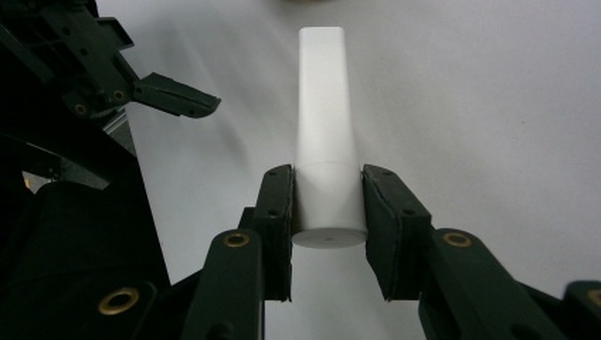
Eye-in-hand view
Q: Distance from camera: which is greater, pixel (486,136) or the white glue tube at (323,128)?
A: Pixel (486,136) is the farther one.
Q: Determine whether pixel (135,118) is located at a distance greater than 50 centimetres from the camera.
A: No
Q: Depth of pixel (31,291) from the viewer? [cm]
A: Looks like 24.0 centimetres.
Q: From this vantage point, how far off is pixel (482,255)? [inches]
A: I'd estimate 2.5 inches.
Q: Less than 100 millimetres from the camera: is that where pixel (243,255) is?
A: Yes
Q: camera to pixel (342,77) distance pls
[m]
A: About 0.099 metres.
